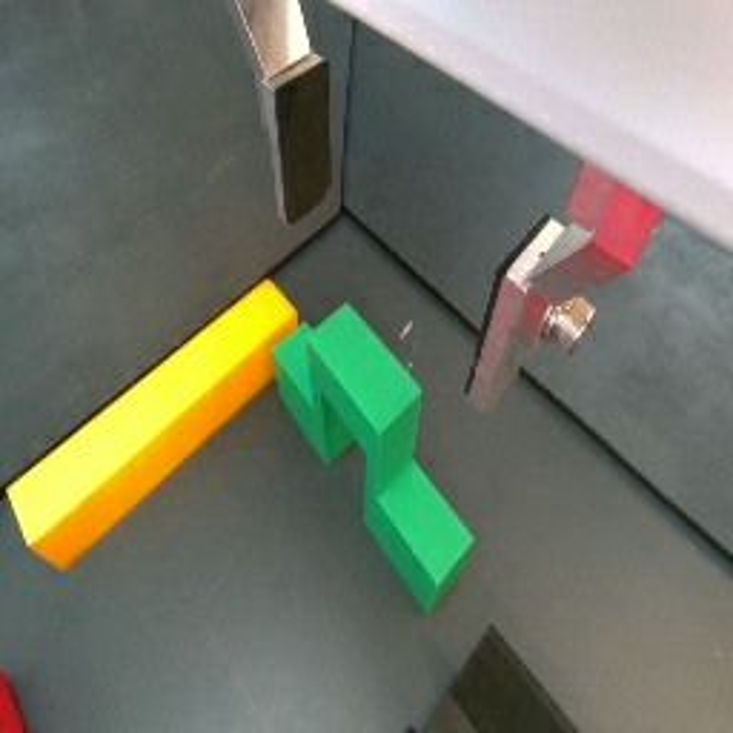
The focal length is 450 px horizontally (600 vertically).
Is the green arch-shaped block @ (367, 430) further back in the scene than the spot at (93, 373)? No.
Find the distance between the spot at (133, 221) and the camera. From the lens, the spot at (133, 221) is about 13.4 inches away.
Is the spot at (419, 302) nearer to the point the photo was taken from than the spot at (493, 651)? No.
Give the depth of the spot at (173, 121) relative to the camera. Along the camera's viewing axis, the spot at (173, 121) is 13.9 inches out.
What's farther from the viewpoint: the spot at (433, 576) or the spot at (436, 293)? Depth comparison of the spot at (433, 576) and the spot at (436, 293): the farther is the spot at (436, 293).
